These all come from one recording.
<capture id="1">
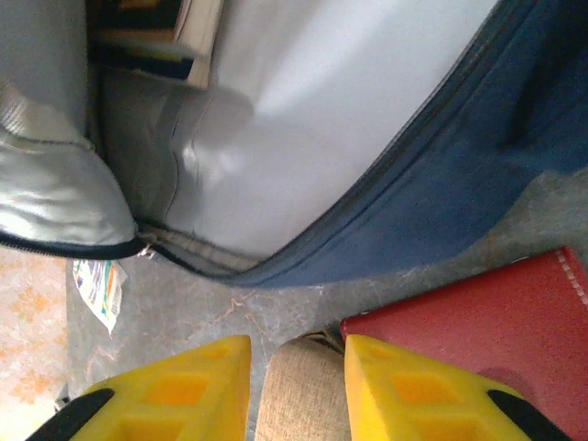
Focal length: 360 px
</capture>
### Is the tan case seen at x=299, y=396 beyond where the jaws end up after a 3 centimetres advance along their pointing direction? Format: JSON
{"result": true}

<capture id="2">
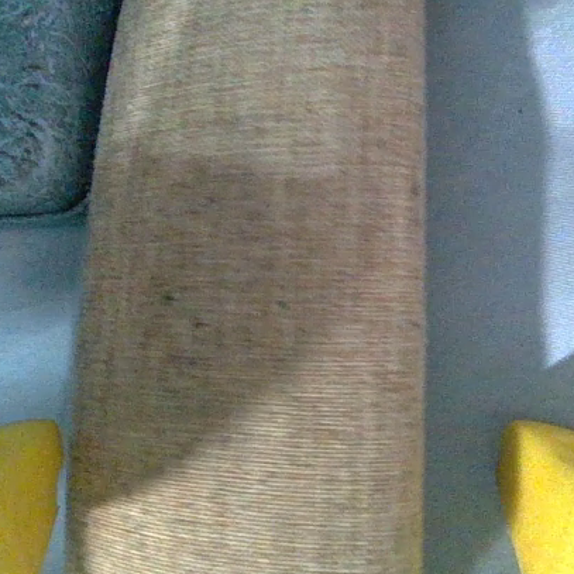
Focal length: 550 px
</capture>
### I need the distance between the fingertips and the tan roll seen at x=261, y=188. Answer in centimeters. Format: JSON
{"result_cm": 4.5}

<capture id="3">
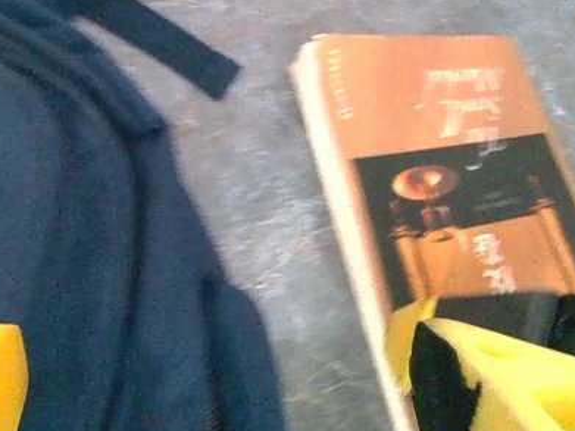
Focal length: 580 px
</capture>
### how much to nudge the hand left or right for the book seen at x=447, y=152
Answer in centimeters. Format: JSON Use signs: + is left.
{"left_cm": -12.3}

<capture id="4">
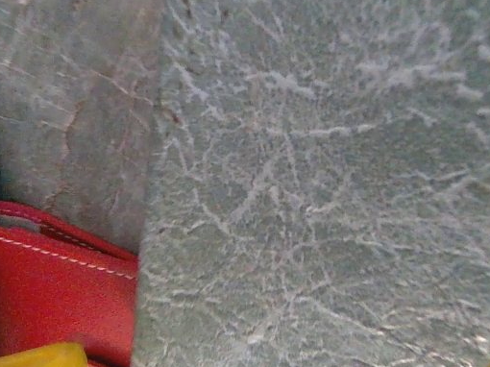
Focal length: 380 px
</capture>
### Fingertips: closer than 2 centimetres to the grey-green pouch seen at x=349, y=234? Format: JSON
{"result": false}

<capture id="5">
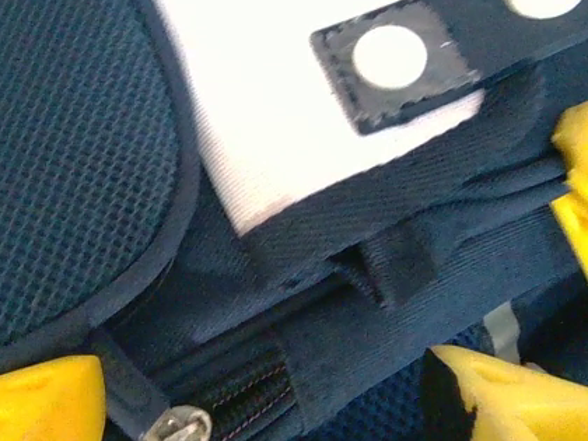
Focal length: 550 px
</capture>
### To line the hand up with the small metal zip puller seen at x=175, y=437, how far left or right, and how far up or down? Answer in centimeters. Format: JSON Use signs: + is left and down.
{"left_cm": 1.6, "down_cm": 1.3}

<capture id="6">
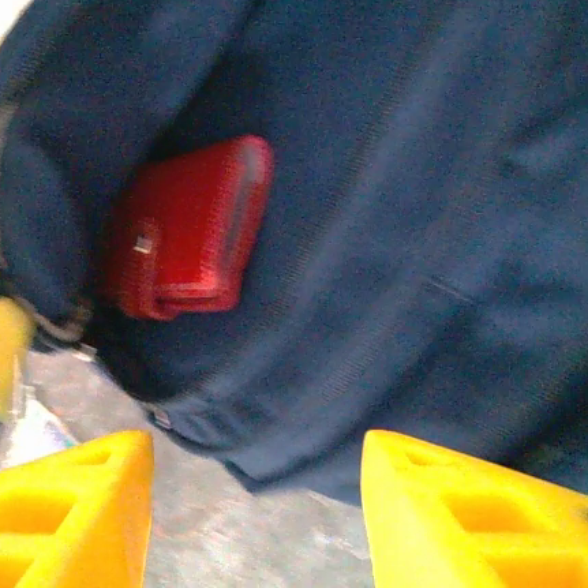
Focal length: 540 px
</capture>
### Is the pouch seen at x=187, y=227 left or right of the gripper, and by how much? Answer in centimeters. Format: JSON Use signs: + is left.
{"left_cm": 3.2}

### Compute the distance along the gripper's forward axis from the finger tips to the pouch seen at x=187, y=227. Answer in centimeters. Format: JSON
{"result_cm": 15.5}

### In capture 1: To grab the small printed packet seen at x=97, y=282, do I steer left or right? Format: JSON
{"result": "left"}

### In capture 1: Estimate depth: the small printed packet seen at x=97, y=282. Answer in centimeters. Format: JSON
{"result_cm": 44.9}

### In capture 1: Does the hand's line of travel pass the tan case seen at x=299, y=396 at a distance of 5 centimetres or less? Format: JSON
{"result": false}

